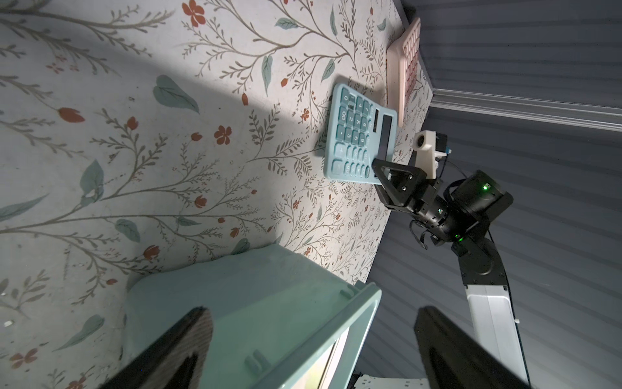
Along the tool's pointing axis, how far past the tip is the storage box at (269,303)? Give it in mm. That'd be 56 mm.
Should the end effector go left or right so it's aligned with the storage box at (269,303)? Left, as far as I can tell.
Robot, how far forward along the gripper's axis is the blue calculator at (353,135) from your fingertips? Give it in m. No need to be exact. 0.26 m from the fingertips.
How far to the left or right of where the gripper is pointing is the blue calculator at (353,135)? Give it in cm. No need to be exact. Close to 6 cm right.
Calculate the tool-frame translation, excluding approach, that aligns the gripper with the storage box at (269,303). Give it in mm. It's 32 mm left and 63 mm down.
